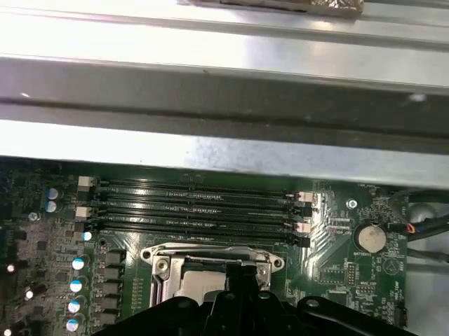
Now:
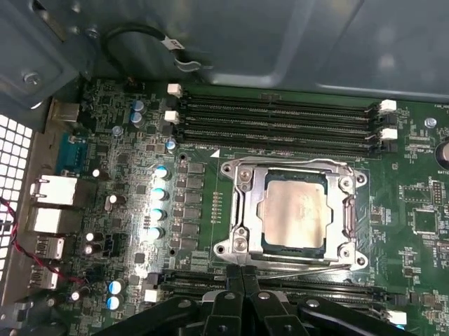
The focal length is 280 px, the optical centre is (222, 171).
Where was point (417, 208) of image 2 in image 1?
[330, 290]
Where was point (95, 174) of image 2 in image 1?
[10, 269]
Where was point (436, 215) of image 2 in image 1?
[348, 296]
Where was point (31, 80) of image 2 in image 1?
out of view
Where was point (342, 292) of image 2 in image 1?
out of view
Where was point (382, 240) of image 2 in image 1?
hidden
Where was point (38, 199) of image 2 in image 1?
out of view
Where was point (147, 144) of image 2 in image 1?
[66, 230]
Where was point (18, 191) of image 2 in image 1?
out of view
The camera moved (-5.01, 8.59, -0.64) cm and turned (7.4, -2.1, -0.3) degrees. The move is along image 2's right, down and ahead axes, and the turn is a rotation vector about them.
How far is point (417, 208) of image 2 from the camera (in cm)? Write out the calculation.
In image 1: (330, 290)
Lens distortion: small
With the camera's turn undone = (330, 290) rotated by (-7.4, 2.1, 0.3) degrees = (349, 338)
Shift in y = 338 - 208 = 130 px
Pixels from centre = 338 - 171 = 167 px
Depth = (focal length * move down - pixels from centre * move ahead) / shift = (280 * 8.59 - 167 * (-0.64)) / 130 = (2405.2 - (-106.88)) / 130 = 2512.08 / 130 = 19.3 cm
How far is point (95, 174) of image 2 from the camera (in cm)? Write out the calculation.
In image 1: (10, 269)
Lens distortion: small
With the camera's turn undone = (10, 269) rotated by (-7.4, 2.1, 0.3) degrees = (14, 307)
Shift in y = 307 - 174 = 133 px
Pixels from centre = 307 - 171 = 136 px
Depth = (focal length * move down - pixels from centre * move ahead) / shift = (280 * 8.59 - 136 * (-0.64)) / 133 = (2405.2 - (-87.04)) / 133 = 2492.24 / 133 = 18.7 cm
